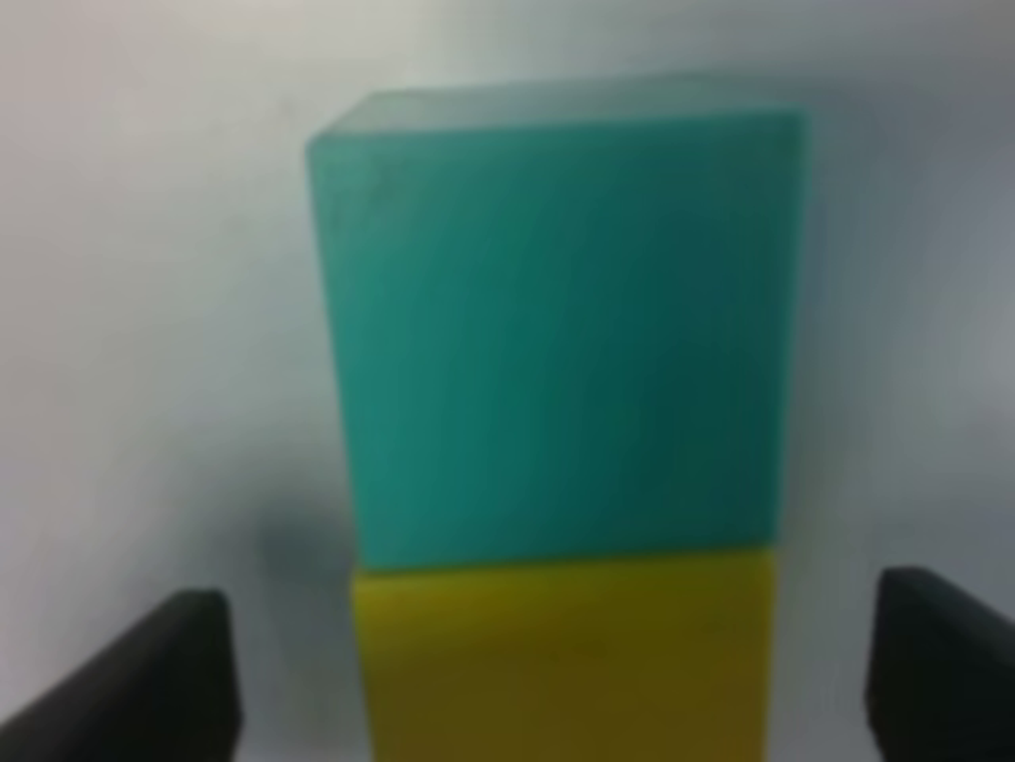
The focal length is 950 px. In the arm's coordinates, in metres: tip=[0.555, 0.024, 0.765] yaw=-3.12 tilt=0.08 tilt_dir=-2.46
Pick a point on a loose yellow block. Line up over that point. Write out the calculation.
Loose yellow block: at (563, 658)
Spot straight below the gripper: (541, 632)
Gap right in the picture ≈ 0.000 m
Gap up in the picture ≈ 0.009 m (measured parallel to the ground, though from here the point appears below the landing spot)
Picture right, in the arm's axes = (cos(yaw), sin(yaw)) = (cos(-3.12), sin(-3.12)) = (-1.000, -0.022)
Picture up, in the arm's axes = (-sin(yaw), cos(yaw)) = (0.022, -1.000)
Move = gap right * picture right + gap up * picture up = 0.000 * (-1.000, -0.022) + 0.009 * (0.022, -1.000) = (0.000, -0.009) m
Goal = tip + move = (0.555, 0.024) + (0.000, -0.009) = (0.555, 0.015) m
Length of the move = sqrt(0.000^2 + (-0.009)^2) = 0.009 m
Already lined up (within 0.02 m)? 0.009 < 0.02, so yes
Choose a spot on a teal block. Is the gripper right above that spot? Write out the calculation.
Teal block: at (555, 318)
Spot straight below the gripper: (541, 632)
Gap right in the picture ≈ -0.001 m
Gap up in the picture ≈ 0.046 m
Picture right, in the arm's axes = (cos(yaw), sin(yaw)) = (cos(-3.12), sin(-3.12)) = (-1.000, -0.022)
Picture up, in the arm's axes = (-sin(yaw), cos(yaw)) = (0.022, -1.000)
Move = gap right * picture right + gap up * picture up = -0.001 * (-1.000, -0.022) + 0.046 * (0.022, -1.000) = (0.002, -0.046) m
Goal = tip + move = (0.555, 0.024) + (0.002, -0.046) = (0.557, -0.022) m
Length of the move = sqrt(0.002^2 + (-0.046)^2) = 0.046 m
Lined up (within 0.02 m)? 0.046 >= 0.02, so no
